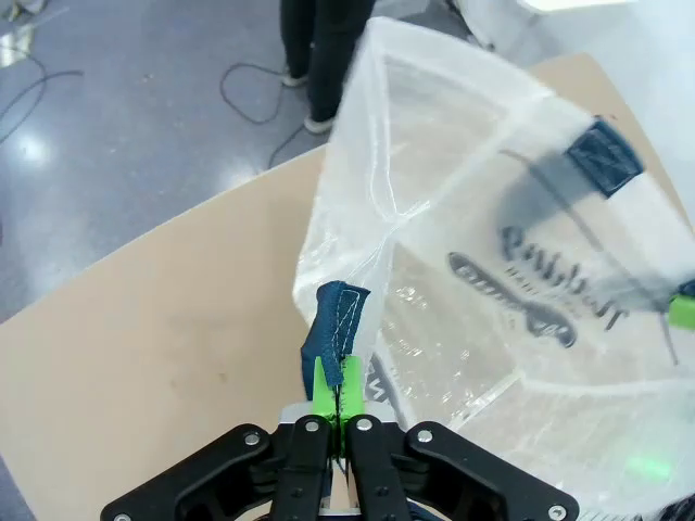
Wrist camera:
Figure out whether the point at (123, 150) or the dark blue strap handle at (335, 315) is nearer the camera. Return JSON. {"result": "dark blue strap handle at (335, 315)"}
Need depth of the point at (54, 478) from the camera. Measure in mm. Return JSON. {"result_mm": 360}
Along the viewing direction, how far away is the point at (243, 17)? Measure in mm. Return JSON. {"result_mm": 1482}
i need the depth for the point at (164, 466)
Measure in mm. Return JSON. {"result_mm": 387}
